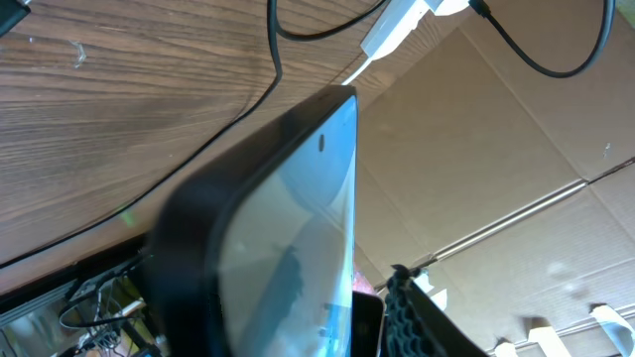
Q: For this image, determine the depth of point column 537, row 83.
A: 0.683 m
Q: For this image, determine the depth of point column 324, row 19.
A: 0.289 m
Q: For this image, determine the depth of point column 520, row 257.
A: 0.788 m
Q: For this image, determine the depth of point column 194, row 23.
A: 0.190 m
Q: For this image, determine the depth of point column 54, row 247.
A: 0.325 m
